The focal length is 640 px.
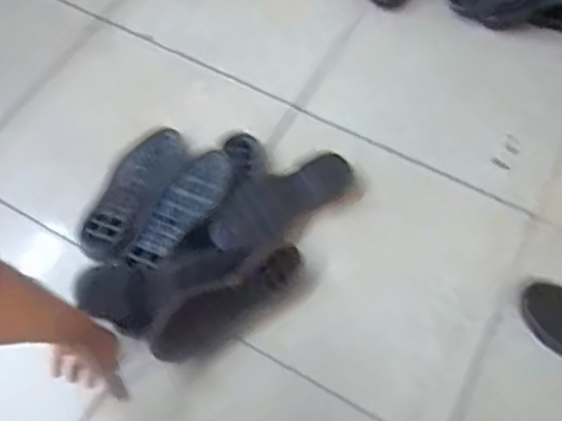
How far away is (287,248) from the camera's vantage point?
0.905 metres

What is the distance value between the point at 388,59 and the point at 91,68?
0.504m

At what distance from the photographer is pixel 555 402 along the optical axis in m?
0.905

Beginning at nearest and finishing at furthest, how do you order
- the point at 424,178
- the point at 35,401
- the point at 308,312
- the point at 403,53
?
the point at 35,401 < the point at 308,312 < the point at 424,178 < the point at 403,53

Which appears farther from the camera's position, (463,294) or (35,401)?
(463,294)

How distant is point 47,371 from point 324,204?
45.9 centimetres

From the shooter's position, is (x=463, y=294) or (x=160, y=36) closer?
(x=463, y=294)

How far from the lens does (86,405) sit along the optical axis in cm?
78.7

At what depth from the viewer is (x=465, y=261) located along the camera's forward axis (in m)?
0.960

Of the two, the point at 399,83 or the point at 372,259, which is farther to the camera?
the point at 399,83

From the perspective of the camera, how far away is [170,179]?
94.6 centimetres

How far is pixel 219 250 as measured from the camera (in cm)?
89.0

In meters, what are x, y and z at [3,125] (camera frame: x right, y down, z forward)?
(-0.459, -0.142, 1.012)

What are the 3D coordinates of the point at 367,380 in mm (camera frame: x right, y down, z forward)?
(107, 220, 857)

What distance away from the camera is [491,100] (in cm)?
114.4

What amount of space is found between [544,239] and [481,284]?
0.149 meters

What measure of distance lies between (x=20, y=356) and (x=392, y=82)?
0.741 metres

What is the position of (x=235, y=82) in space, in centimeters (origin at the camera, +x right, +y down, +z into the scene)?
(-8.3, -22.5, 113.5)

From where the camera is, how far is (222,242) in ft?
2.940

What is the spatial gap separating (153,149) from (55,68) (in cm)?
25.7

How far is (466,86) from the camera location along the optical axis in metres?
1.143

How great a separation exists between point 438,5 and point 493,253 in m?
0.477

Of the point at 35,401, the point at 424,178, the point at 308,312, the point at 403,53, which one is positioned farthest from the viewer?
the point at 403,53
